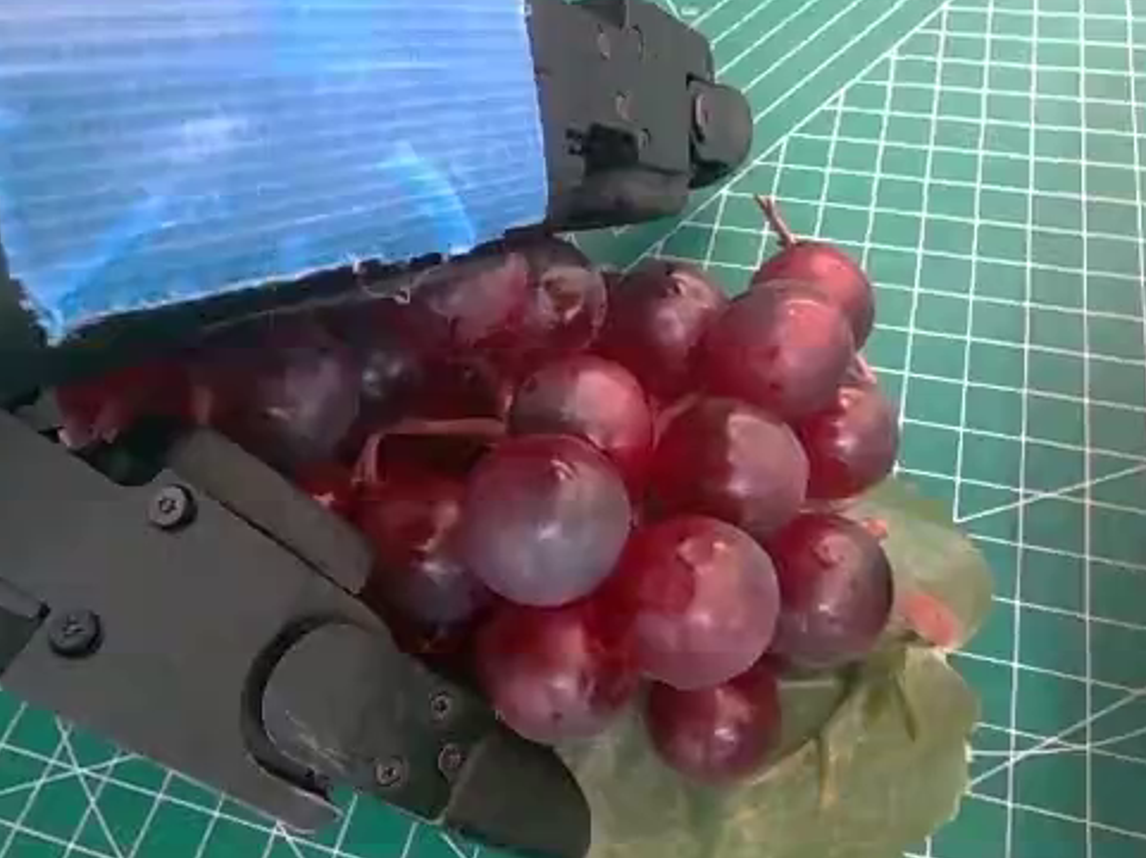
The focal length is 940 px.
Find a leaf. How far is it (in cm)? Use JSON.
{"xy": [851, 794], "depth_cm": 11.4}
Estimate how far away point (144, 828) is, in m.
0.130
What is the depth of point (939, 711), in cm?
11.6
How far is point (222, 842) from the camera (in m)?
0.127
